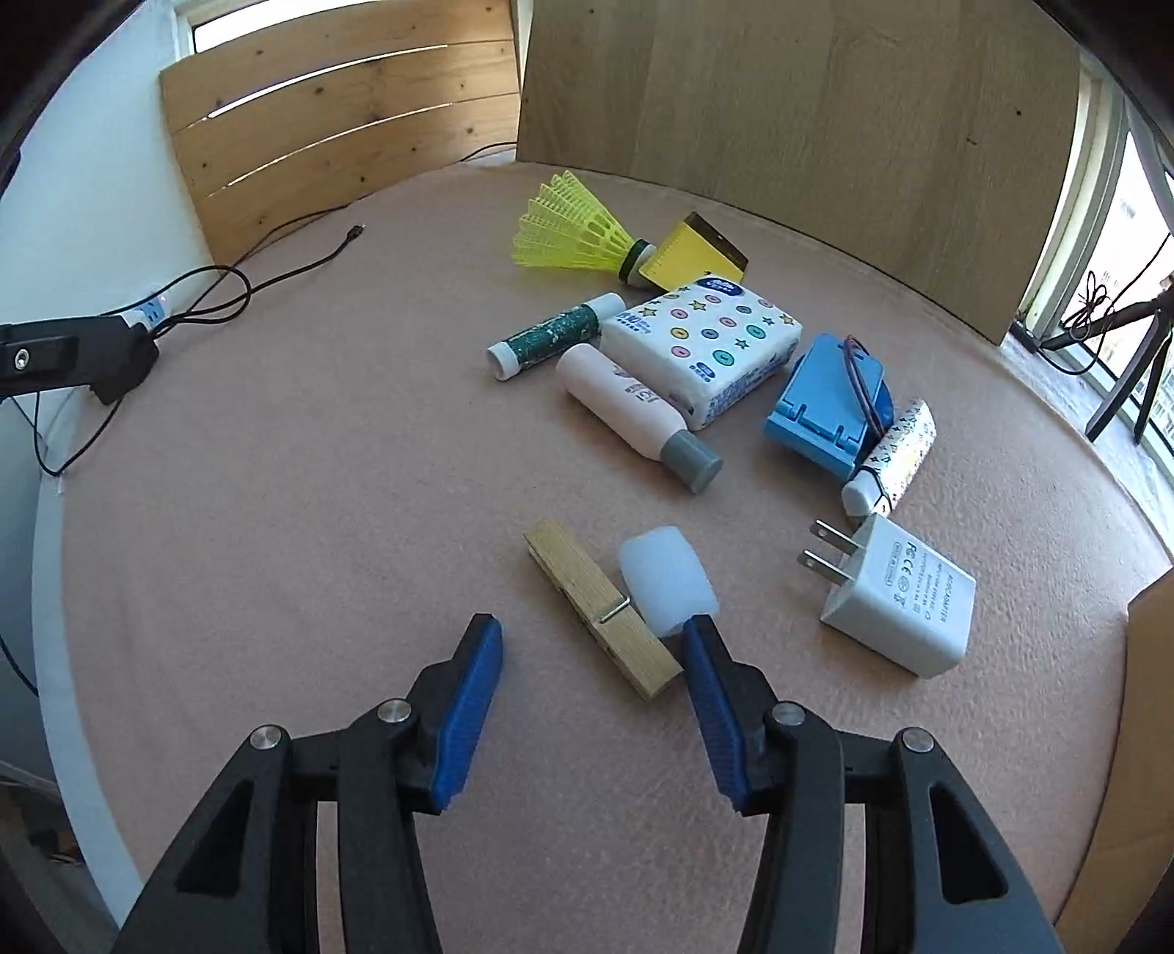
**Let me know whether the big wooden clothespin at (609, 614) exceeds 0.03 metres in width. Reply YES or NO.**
NO.

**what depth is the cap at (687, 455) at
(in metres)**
0.144 metres.

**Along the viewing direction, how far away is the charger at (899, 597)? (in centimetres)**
10.4 centimetres.

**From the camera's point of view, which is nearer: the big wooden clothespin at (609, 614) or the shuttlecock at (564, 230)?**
The big wooden clothespin.

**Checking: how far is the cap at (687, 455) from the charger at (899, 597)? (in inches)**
3.2 inches.

